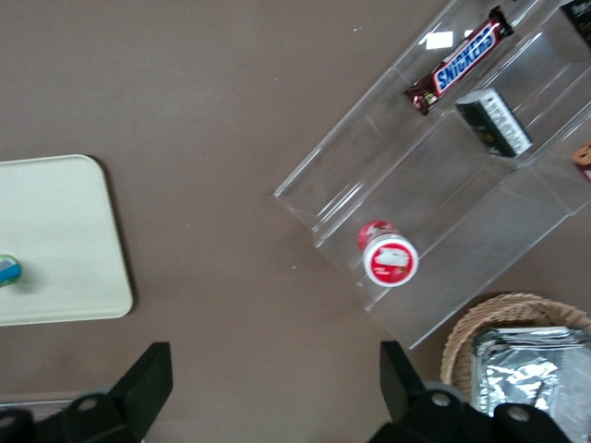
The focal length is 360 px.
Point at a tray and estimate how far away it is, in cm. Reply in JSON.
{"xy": [66, 268], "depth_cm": 57.2}
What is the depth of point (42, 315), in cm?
59.5
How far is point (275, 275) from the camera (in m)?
0.563
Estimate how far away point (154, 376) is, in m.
0.123
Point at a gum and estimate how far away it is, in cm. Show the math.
Position in the image: (7, 270)
Edges: (11, 257), (11, 282)
Span in pixels = 282 - 257 = 25 px
Actual span: about 4.1 cm
Distance from the camera = focal length * actual span / span in pixels = 360 * 4.1 / 25 = 59.0 cm
